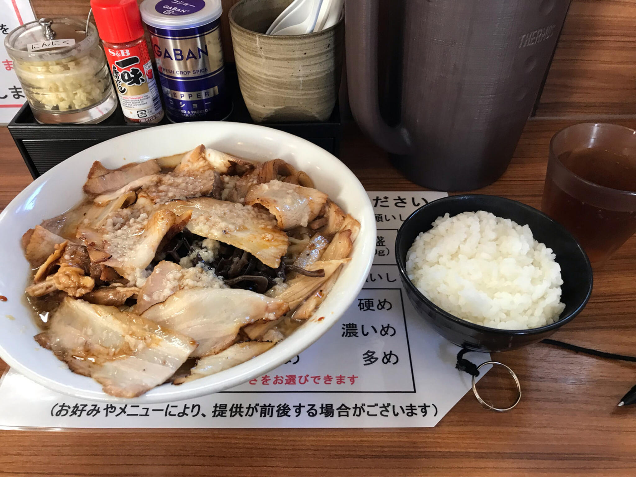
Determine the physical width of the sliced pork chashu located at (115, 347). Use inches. 1.7
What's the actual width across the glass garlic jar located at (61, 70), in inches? 3.5
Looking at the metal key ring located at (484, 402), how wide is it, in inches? 1.2
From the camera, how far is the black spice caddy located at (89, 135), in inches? 16.1
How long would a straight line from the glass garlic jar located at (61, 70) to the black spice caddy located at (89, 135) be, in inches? 2.0
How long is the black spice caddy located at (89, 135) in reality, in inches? 9.9
